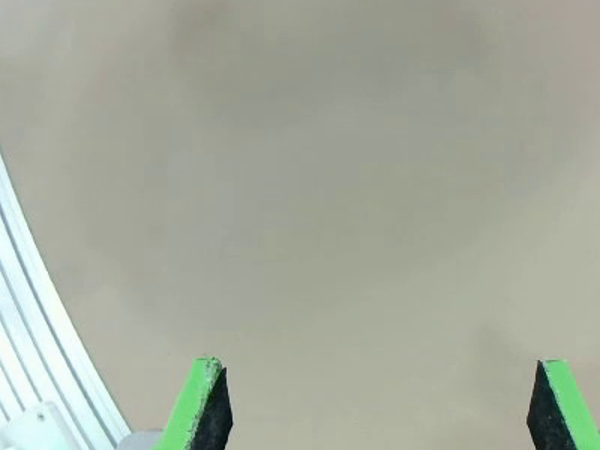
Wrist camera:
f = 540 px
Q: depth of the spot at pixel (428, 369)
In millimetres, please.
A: approx. 373 millimetres
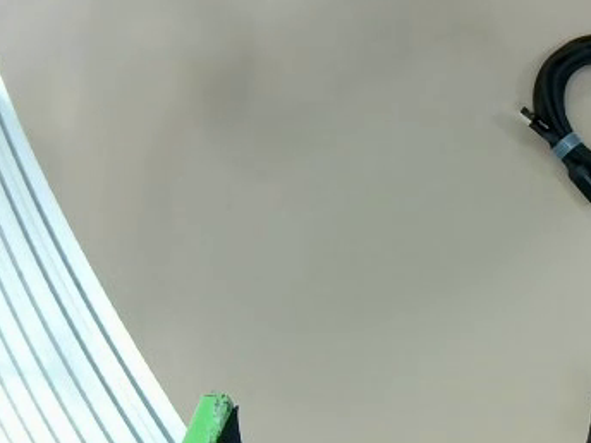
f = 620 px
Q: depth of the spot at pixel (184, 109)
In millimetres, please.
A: approx. 510 millimetres
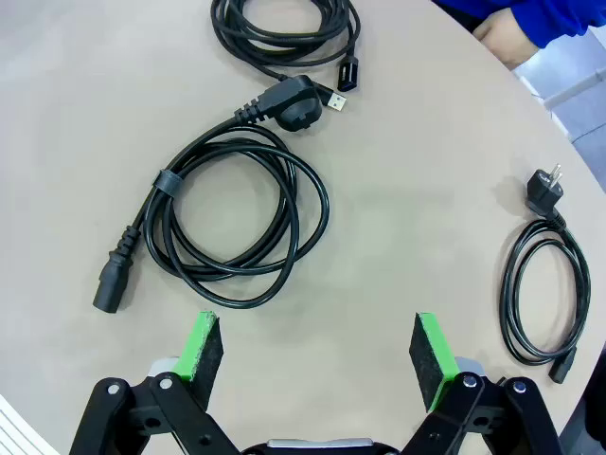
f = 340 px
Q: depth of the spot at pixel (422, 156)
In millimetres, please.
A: approx. 283 millimetres
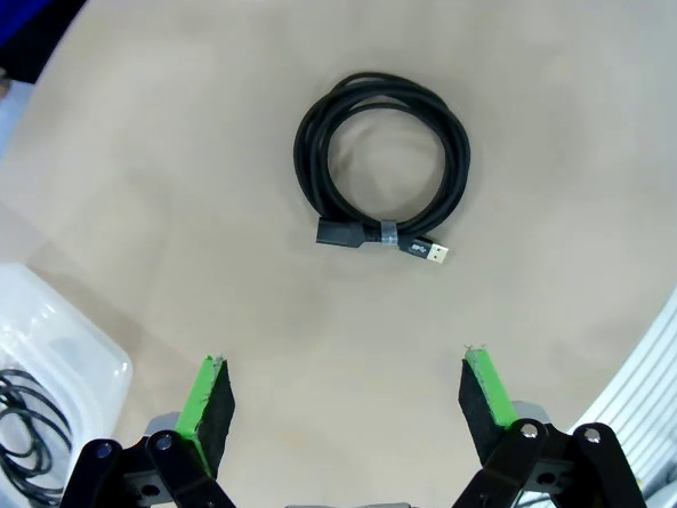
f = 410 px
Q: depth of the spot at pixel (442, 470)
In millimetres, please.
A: approx. 330 millimetres
